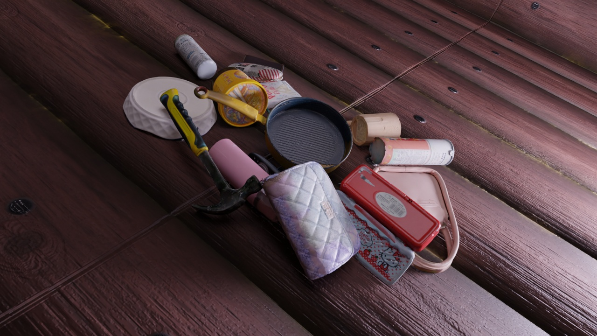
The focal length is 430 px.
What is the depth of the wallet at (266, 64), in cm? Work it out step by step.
Edges: (244, 58), (283, 68)
Physical size across the view ≈ 12.1 cm
Apparent size = √((283 - 244)² + (68 - 58)²) = 40 px
Distance from the camera = focal length · physical size / apparent size = 430 · 12.1 / 40 = 130.1 cm
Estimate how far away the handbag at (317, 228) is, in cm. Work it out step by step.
Edges: (287, 169), (337, 269)
Physical size across the view ≈ 19.8 cm
Apparent size = √((337 - 287)² + (269 - 169)²) = 112 px
Distance from the camera = focal length · physical size / apparent size = 430 · 19.8 / 112 = 76.0 cm
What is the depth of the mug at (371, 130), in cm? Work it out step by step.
Edges: (351, 133), (400, 121)
Physical size across the view ≈ 13.2 cm
Apparent size = √((400 - 351)² + (133 - 121)²) = 50 px
Distance from the camera = focal length · physical size / apparent size = 430 · 13.2 / 50 = 113.5 cm
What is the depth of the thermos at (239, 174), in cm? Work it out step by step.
Edges: (209, 151), (278, 219)
Physical size across the view ≈ 18.9 cm
Apparent size = √((278 - 209)² + (219 - 151)²) = 97 px
Distance from the camera = focal length · physical size / apparent size = 430 · 18.9 / 97 = 83.8 cm
